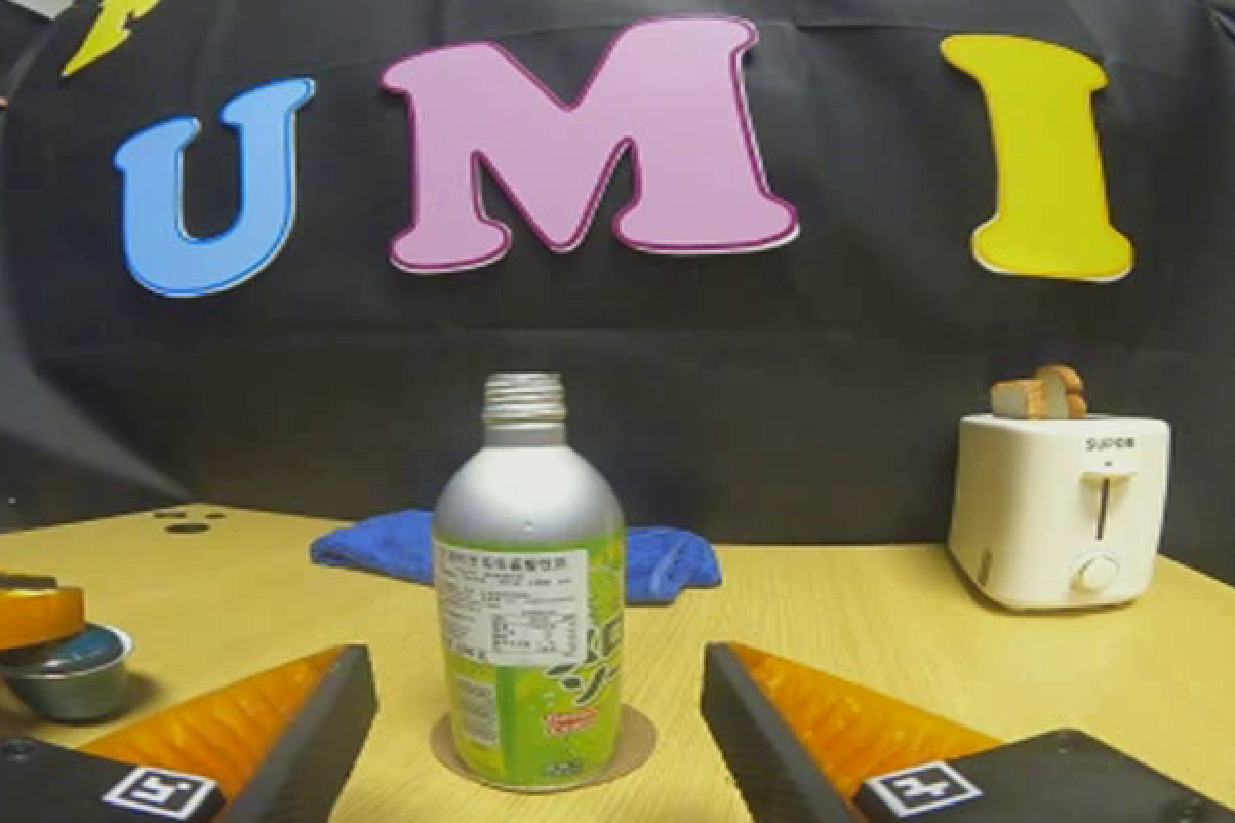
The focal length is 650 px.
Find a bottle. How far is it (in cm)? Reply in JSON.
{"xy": [528, 518], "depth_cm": 22.3}
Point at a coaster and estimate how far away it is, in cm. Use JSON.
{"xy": [639, 733], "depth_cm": 28.9}
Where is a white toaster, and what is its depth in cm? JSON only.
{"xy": [1057, 477], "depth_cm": 32.5}
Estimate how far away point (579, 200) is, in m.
0.568
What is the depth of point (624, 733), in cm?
29.1
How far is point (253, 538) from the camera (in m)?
0.663
